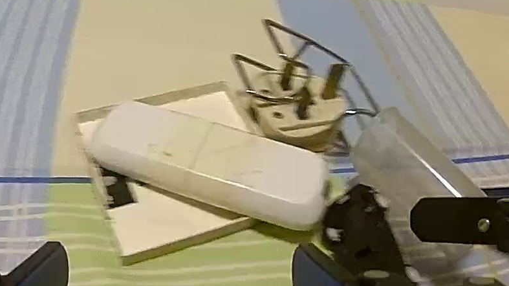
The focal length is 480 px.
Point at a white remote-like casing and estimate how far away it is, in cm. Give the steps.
Pixel: (199, 159)
Endpoints: (97, 129), (325, 197)
Size in pixels = √((325 − 97)² + (197 − 129)²) = 238 px
Actual size ≈ 10.9 cm
Distance from the camera = focal length × actual size / size in pixels = 480 × 10.9 / 238 = 22.0 cm
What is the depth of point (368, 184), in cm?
21.3
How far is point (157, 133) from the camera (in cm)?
22.5
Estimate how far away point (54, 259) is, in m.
0.129
